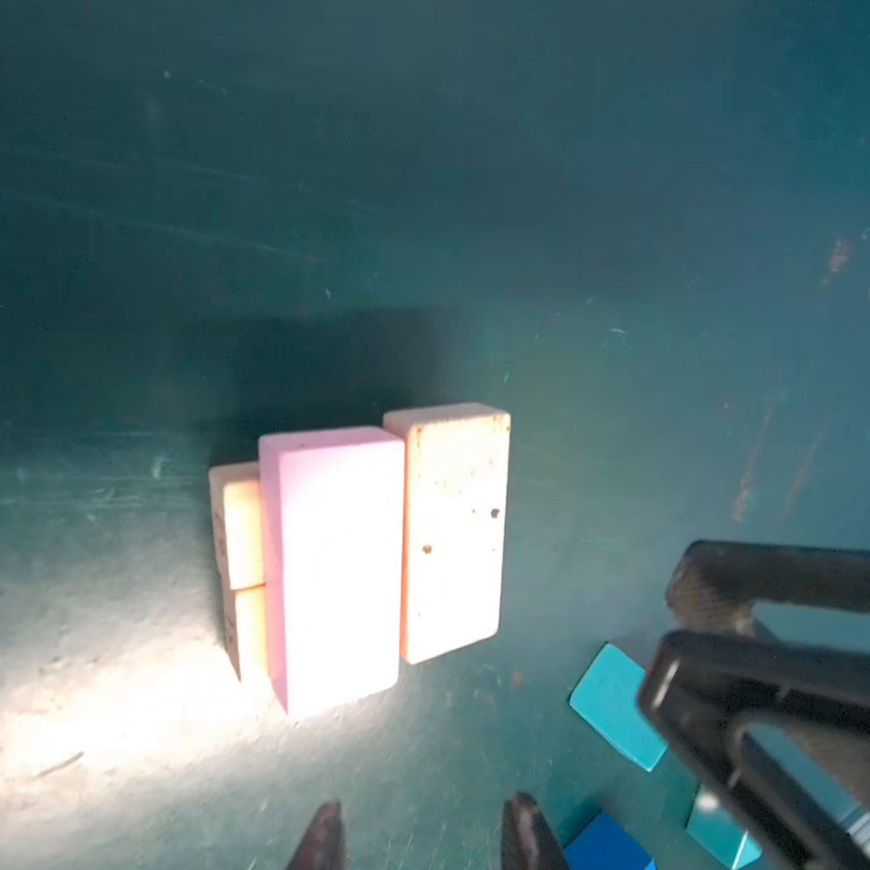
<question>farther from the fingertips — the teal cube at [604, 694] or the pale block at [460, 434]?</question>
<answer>teal cube</answer>
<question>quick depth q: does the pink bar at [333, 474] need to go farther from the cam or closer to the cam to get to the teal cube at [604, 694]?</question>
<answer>farther</answer>
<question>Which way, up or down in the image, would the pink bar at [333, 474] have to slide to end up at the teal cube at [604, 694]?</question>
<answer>down</answer>
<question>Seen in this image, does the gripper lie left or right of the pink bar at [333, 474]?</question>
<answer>right</answer>
